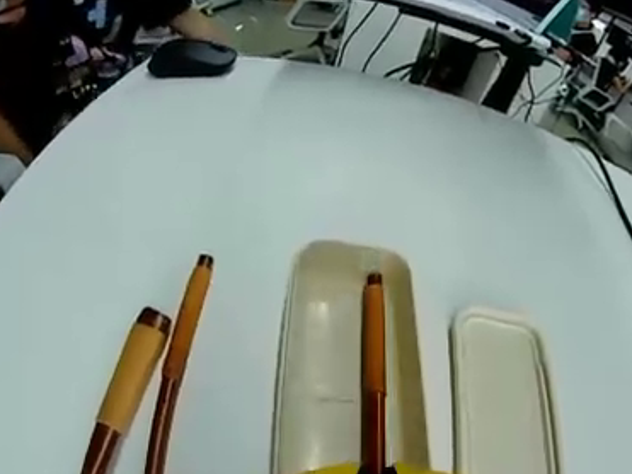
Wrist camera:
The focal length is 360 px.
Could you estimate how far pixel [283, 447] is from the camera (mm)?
116
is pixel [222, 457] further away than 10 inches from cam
No
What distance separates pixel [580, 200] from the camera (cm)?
29.5
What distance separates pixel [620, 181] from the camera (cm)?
38.2
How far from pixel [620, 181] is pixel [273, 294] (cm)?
51.6
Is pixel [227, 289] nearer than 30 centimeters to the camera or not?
Yes
